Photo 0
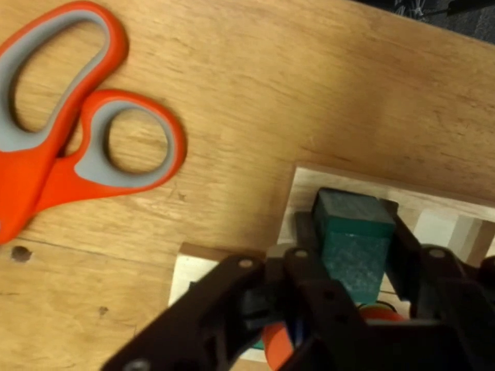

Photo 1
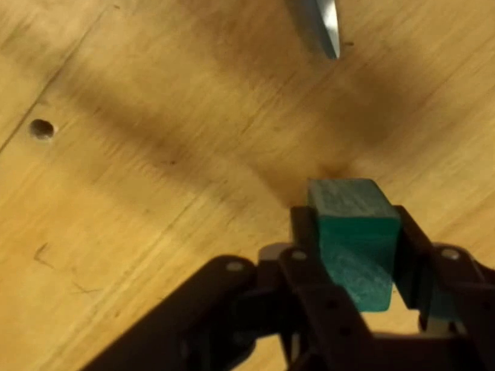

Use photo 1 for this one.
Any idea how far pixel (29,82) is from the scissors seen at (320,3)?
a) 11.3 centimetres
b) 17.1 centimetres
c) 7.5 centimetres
a)

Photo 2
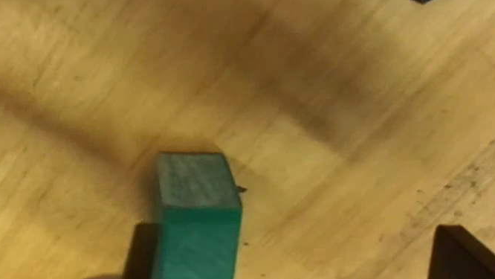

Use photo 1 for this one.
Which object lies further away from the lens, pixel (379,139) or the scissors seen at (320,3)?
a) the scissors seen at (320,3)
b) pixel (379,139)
b)

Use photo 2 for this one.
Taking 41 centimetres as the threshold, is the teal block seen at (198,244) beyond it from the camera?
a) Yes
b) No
b)

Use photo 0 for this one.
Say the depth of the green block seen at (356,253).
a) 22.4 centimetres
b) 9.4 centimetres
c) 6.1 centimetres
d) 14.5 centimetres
d)

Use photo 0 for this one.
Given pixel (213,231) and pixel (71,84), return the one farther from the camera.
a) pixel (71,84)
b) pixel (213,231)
b)

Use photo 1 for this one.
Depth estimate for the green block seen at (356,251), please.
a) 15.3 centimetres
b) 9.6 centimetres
a)

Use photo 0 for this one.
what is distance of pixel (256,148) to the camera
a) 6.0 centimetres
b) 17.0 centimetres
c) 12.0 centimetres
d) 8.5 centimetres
b)

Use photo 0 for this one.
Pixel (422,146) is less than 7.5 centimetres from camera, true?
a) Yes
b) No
b)

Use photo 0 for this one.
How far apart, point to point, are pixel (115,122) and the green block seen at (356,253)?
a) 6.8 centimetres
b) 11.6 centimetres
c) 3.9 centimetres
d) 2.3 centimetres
b)

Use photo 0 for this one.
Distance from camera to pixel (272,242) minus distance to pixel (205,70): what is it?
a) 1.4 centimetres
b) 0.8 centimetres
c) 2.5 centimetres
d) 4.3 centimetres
c)

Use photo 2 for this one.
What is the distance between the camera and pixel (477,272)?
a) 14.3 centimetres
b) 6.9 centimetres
a)

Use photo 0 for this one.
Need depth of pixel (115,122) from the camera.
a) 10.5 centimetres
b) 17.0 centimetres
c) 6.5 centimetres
b)

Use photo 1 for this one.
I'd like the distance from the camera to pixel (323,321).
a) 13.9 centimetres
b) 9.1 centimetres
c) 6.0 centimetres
b)

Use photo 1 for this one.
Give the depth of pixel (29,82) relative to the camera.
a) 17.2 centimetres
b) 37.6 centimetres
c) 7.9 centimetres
a)

